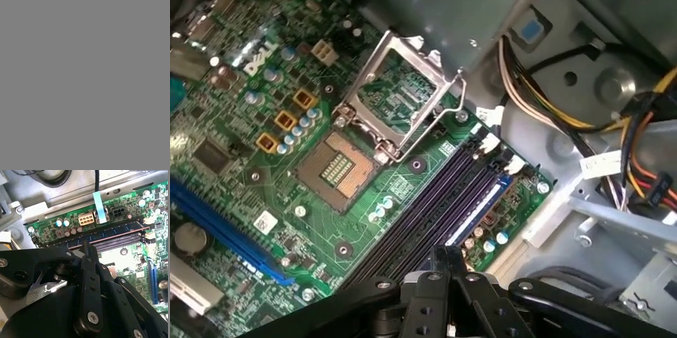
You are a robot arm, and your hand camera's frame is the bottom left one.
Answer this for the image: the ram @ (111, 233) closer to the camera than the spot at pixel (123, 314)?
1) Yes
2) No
2)
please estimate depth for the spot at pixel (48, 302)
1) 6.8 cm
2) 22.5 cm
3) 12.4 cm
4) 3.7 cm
1)
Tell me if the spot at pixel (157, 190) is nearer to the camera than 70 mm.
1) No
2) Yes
1)
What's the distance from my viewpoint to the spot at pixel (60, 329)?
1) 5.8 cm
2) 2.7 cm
1)
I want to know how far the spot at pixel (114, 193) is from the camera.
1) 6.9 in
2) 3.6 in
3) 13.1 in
1)
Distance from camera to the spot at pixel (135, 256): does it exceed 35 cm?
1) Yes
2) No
2)
